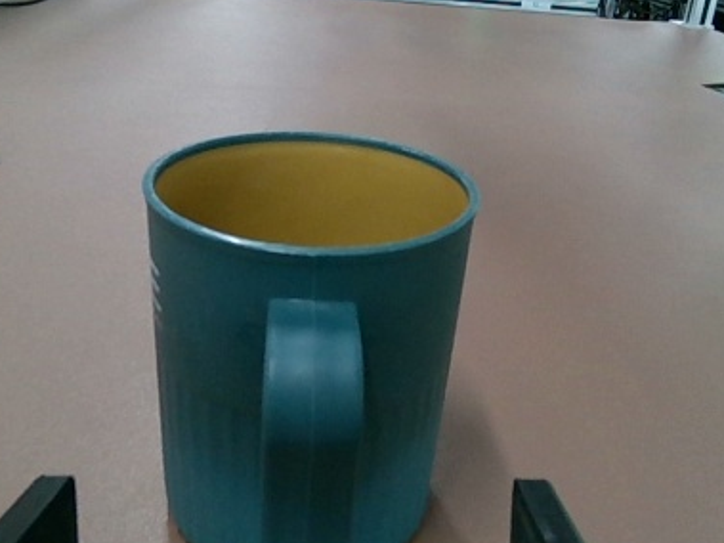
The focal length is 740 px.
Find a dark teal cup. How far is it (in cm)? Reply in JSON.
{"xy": [310, 251], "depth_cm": 14.6}
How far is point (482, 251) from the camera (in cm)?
37.8
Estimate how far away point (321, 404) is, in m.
0.131
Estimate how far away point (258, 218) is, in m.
0.213
